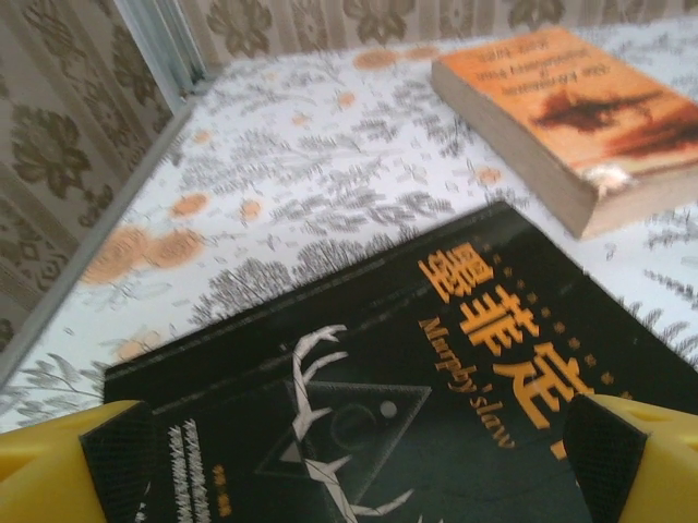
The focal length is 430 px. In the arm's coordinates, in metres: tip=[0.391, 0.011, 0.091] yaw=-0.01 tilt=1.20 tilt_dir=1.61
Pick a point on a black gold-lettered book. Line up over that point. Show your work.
Black gold-lettered book: at (416, 405)
Going straight down, the gripper lands at: (386, 492)
Offset right in the picture ≈ 0.013 m
Offset up in the picture ≈ 0.029 m
Picture right, in the arm's axes = (cos(yaw), sin(yaw)) = (cos(-0.01), sin(-0.01)) = (1.000, -0.010)
Picture up, in the arm's axes = (-sin(yaw), cos(yaw)) = (0.010, 1.000)
Move = offset right * picture right + offset up * picture up = 0.013 * (1.000, -0.010) + 0.029 * (0.010, 1.000) = (0.013, 0.029) m
Target = tip + move = (0.391, 0.011) + (0.013, 0.029) = (0.404, 0.040) m
Distance to move = sqrt(0.013^2 + 0.029^2) = 0.032 m
Already lined up (within 0.02 m)? 0.032 >= 0.02, so no
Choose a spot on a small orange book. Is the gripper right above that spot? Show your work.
Small orange book: at (600, 138)
Going straight down, the gripper lands at: (386, 492)
Offset right in the picture ≈ 0.122 m
Offset up in the picture ≈ 0.157 m
Picture right, in the arm's axes = (cos(yaw), sin(yaw)) = (cos(-0.01), sin(-0.01)) = (1.000, -0.010)
Picture up, in the arm's axes = (-sin(yaw), cos(yaw)) = (0.010, 1.000)
Move = offset right * picture right + offset up * picture up = 0.122 * (1.000, -0.010) + 0.157 * (0.010, 1.000) = (0.124, 0.156) m
Target = tip + move = (0.391, 0.011) + (0.124, 0.156) = (0.515, 0.167) m
Distance to move = sqrt(0.124^2 + 0.156^2) = 0.199 m
Lined up (within 0.02 m)? 0.199 >= 0.02, so no
